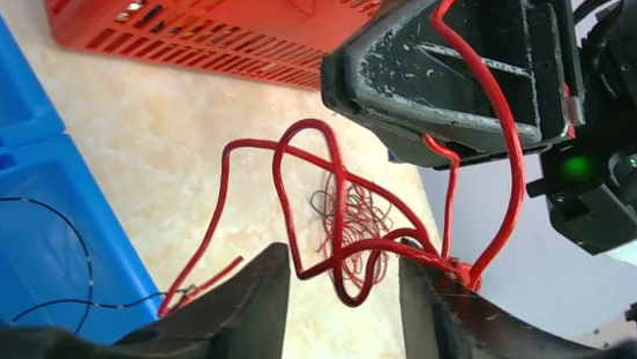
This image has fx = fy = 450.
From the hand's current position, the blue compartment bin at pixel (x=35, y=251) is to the left.
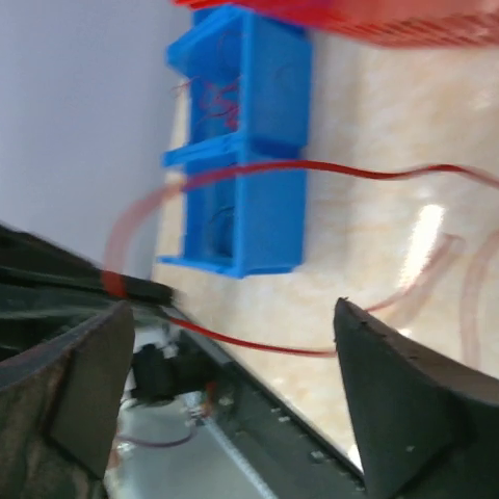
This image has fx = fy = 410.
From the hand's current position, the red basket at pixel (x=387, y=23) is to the right.
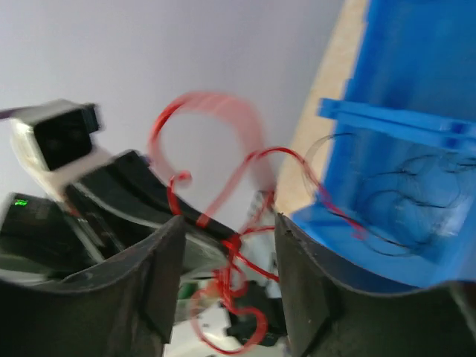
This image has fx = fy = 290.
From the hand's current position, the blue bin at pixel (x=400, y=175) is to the right.
